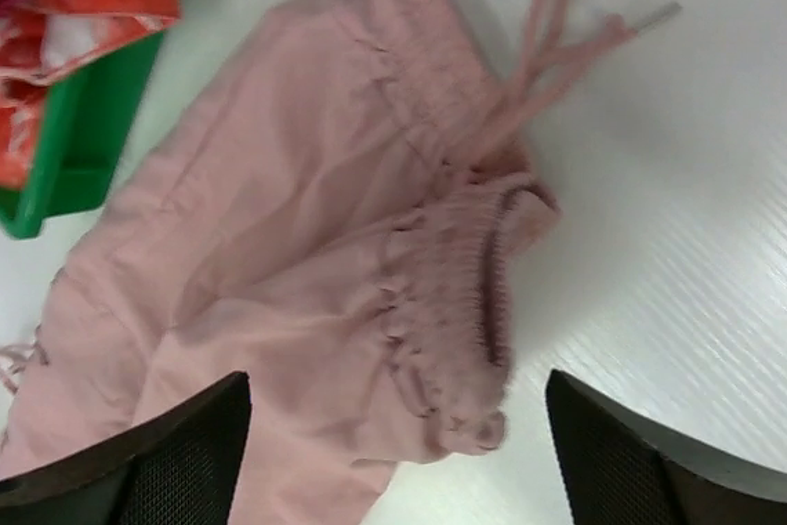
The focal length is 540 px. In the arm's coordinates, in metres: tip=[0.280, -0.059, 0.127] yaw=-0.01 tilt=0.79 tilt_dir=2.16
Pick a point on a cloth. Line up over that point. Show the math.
Cloth: pixel (388, 231)
Spot straight below the gripper: (467, 336)
Gap right in the picture ≈ -0.037 m
Gap up in the picture ≈ 0.035 m
Picture right, in the arm's axes = (cos(yaw), sin(yaw)) = (cos(-0.01), sin(-0.01)) = (1.000, -0.010)
Picture up, in the arm's axes = (-sin(yaw), cos(yaw)) = (0.010, 1.000)
Move = gap right × picture right + gap up × picture up = -0.037 × (1.000, -0.010) + 0.035 × (0.010, 1.000) = (-0.037, 0.035) m
Goal = tip + move = (0.280, -0.059) + (-0.037, 0.035) = (0.243, -0.024) m
Length of the move = √((-0.037)² + 0.035²) = 0.051 m
Lined up before the move (within 0.02 m)? 0.051 ≥ 0.02, so no
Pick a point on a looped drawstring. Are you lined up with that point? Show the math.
Looped drawstring: pixel (541, 54)
Spot straight below the gripper: (467, 336)
Gap right in the picture ≈ 0.003 m
Gap up in the picture ≈ 0.104 m
Picture right, in the arm's axes = (cos(yaw), sin(yaw)) = (cos(-0.01), sin(-0.01)) = (1.000, -0.010)
Picture up, in the arm's axes = (-sin(yaw), cos(yaw)) = (0.010, 1.000)
Move = gap right × picture right + gap up × picture up = 0.003 × (1.000, -0.010) + 0.104 × (0.010, 1.000) = (0.004, 0.104) m
Goal = tip + move = (0.280, -0.059) + (0.004, 0.104) = (0.284, 0.045) m
Length of the move = √(0.004² + 0.104²) = 0.104 m
Lined up (within 0.02 m)? 0.104 ≥ 0.02, so no
